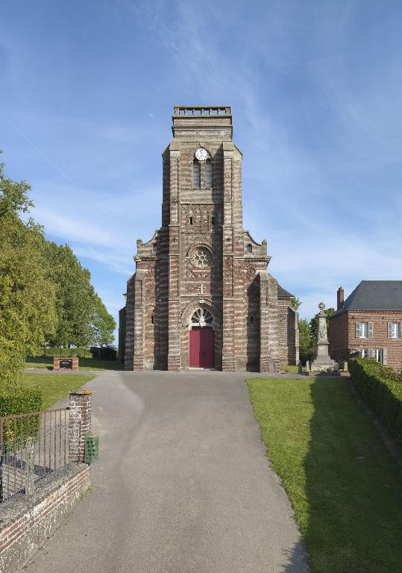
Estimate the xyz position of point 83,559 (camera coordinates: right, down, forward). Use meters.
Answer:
(-2.10, 4.91, 7.72)

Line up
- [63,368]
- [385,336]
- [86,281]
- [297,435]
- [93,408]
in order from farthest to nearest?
[86,281] → [385,336] → [63,368] → [93,408] → [297,435]

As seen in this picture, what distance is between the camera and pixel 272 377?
981 inches

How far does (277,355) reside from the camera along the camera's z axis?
28500mm

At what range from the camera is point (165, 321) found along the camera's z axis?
2898 centimetres

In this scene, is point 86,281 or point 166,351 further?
point 86,281

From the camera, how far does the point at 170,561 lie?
305 inches

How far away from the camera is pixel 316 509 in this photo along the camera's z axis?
389 inches

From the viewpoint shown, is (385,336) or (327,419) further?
(385,336)

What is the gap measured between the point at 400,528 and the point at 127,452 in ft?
25.6

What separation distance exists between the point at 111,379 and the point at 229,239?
471 inches

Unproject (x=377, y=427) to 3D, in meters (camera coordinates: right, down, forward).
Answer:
(6.62, 5.31, 16.14)

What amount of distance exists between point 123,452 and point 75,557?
5.59 metres

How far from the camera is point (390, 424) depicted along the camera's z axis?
14406mm

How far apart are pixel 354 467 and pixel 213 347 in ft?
56.2

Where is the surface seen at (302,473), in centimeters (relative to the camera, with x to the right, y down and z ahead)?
(283, 520, 1196)

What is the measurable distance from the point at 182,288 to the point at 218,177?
827 centimetres

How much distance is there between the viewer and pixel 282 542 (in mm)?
8477

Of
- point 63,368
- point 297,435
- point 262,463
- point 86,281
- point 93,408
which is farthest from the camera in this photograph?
point 86,281

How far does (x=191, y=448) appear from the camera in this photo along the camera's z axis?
1379 cm

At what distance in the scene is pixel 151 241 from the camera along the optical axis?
30.1 m

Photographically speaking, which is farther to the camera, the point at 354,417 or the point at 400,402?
the point at 354,417

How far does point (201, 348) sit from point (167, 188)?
1156 centimetres
